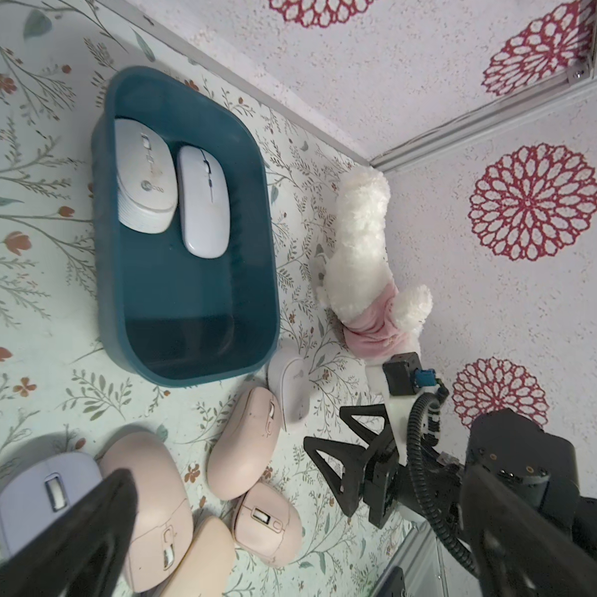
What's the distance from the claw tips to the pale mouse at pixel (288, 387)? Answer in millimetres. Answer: 315
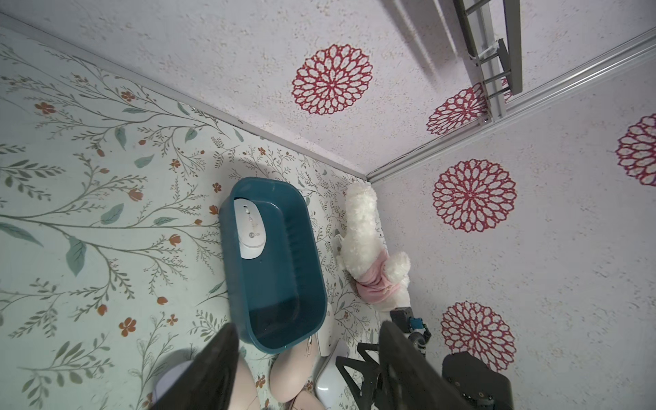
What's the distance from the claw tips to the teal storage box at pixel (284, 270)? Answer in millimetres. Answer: 339
